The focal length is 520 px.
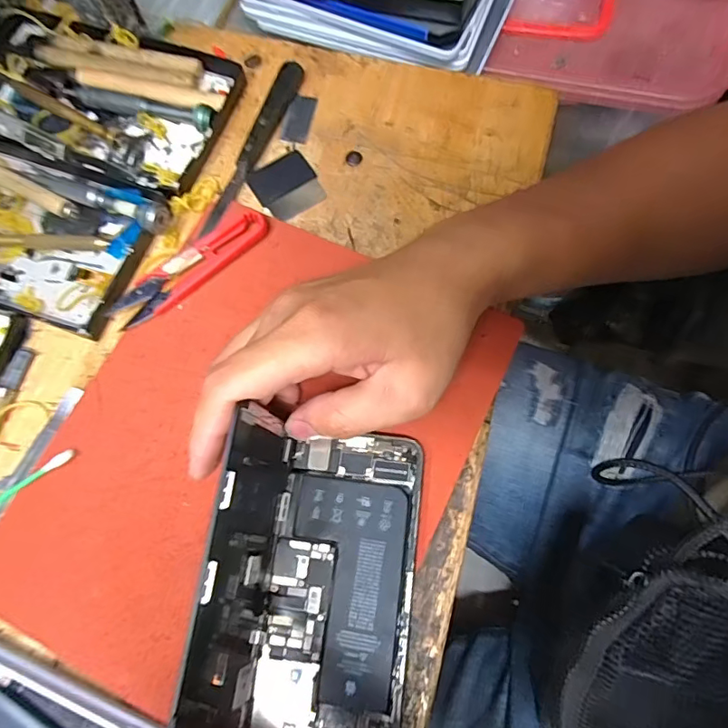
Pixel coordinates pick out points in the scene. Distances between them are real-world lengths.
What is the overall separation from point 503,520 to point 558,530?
0.048 metres

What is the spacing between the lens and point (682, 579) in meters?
0.250

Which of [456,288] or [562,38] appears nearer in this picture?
[456,288]

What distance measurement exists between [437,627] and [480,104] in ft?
1.024

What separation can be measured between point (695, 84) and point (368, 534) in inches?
15.16

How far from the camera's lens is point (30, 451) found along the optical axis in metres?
0.279

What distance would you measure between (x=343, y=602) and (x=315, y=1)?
1.270ft

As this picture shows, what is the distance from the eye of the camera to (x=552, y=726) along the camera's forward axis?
0.276 m

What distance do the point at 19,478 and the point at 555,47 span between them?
454 millimetres

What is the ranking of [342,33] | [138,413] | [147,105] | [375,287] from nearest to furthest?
[375,287] < [138,413] < [147,105] < [342,33]

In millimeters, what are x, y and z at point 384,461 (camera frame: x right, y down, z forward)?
(10, 50, 263)

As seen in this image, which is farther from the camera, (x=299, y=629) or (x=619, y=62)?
(x=619, y=62)

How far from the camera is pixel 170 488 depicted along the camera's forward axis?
0.881ft

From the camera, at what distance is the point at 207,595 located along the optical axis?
185mm

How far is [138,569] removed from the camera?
0.255 metres

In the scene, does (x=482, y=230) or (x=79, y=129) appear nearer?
(x=482, y=230)

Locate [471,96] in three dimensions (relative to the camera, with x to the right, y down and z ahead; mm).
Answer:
(70, -176, 339)

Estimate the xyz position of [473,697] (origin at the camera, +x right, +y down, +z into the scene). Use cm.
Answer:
(8.5, 26.0, 40.2)

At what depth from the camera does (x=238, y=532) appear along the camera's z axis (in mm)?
262

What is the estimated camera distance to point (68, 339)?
0.301 metres

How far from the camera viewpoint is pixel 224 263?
302mm

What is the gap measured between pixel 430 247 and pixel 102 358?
195 mm

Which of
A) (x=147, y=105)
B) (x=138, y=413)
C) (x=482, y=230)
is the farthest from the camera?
(x=147, y=105)
